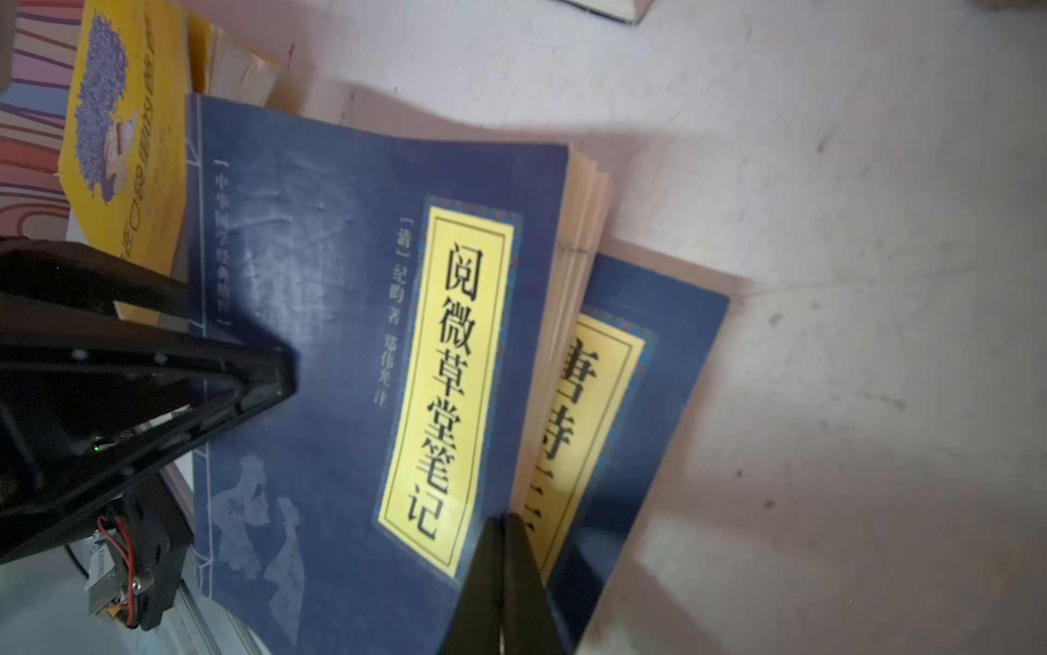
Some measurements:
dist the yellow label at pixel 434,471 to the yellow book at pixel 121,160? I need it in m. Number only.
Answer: 0.241
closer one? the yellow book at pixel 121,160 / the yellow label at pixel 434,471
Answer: yellow label
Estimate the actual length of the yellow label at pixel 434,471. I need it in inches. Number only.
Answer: 3.6
